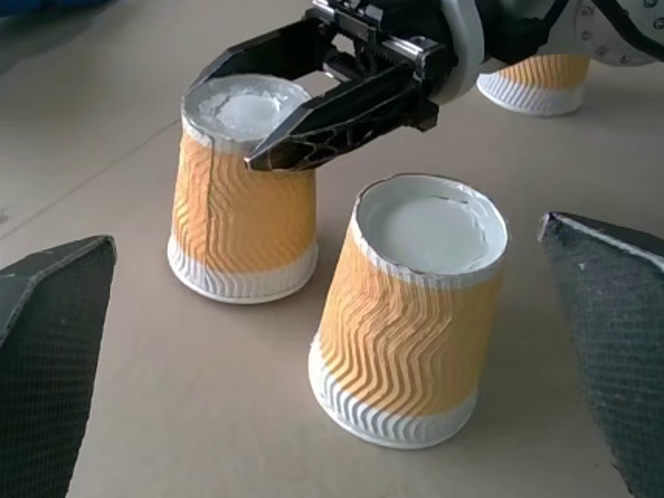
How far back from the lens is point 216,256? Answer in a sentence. The z-distance from the camera to point 216,256 is 10.2 in.
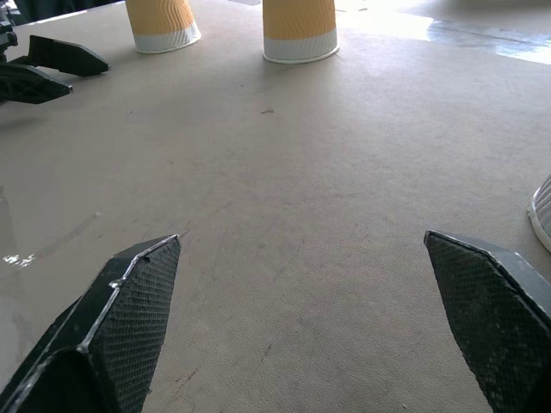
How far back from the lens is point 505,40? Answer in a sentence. The z-distance from the camera to point 505,40 is 11.0 in.
